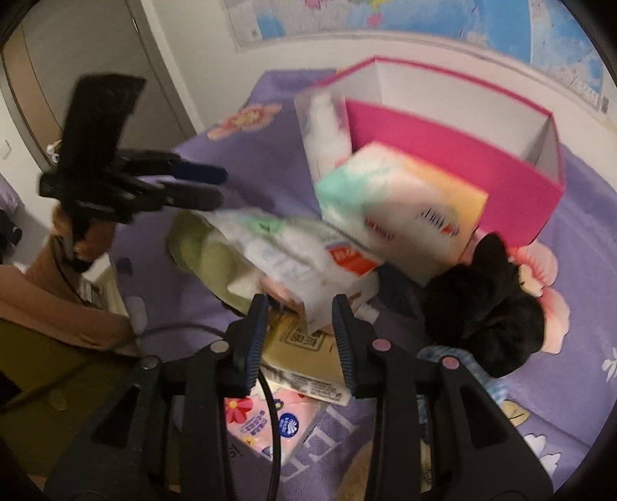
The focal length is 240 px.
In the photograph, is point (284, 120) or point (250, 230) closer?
point (250, 230)

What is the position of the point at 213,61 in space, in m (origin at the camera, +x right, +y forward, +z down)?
(-0.347, 0.700, -0.730)

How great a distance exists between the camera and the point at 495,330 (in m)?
0.099

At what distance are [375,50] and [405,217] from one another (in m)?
0.389

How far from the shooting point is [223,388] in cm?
6.3

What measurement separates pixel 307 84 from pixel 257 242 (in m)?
0.473

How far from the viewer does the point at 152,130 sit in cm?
108.4

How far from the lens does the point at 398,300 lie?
0.551ft

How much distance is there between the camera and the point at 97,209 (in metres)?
0.111

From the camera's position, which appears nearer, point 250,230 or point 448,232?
point 448,232

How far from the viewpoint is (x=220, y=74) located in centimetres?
74.3

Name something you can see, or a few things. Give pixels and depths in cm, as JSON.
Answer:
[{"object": "pink flowered pack", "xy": [266, 424], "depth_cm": 13.1}, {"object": "red label", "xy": [352, 258], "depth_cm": 15.8}, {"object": "yellow pack", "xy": [305, 355], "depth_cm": 13.8}]

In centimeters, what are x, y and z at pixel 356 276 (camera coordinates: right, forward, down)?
(3.6, 14.6, 2.1)

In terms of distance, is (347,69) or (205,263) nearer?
(205,263)

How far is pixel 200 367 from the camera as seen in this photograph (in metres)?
0.063

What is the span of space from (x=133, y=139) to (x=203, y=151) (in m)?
1.081

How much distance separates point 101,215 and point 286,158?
0.254m

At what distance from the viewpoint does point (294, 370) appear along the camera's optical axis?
133mm
